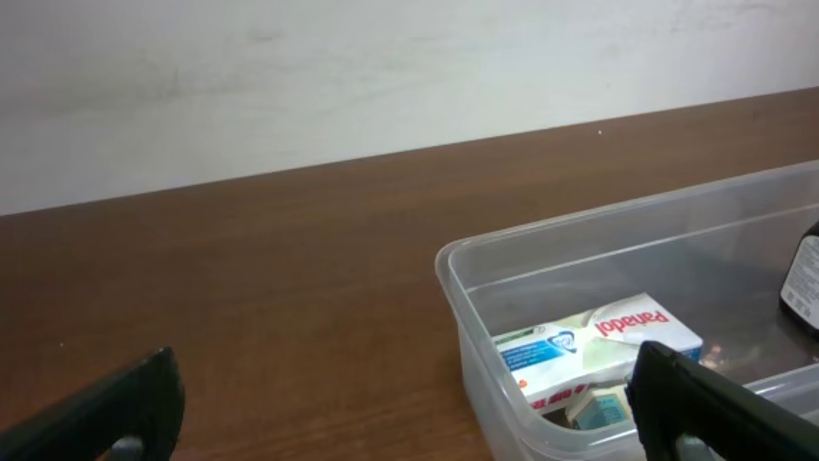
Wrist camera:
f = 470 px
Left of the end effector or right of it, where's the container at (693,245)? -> Hmm, right.
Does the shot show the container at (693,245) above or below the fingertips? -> The container at (693,245) appears above the fingertips in the shot.
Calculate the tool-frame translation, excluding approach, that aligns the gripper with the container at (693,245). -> You'd move 18.7 centimetres to the right and 8.7 centimetres down.
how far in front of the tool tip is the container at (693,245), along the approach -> 19.2 centimetres.
